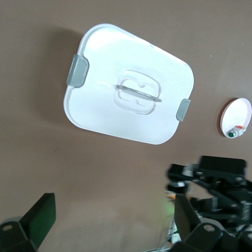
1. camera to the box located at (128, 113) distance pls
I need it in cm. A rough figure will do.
I'd say 51 centimeters.
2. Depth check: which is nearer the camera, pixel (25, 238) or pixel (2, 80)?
Looks like pixel (25, 238).
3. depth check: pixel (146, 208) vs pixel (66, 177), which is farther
Pixel (146, 208) is further away.
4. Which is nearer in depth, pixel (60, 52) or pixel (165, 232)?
That's pixel (60, 52).
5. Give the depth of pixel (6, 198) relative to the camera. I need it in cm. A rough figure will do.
Pixel (6, 198) sits about 60 centimeters away.
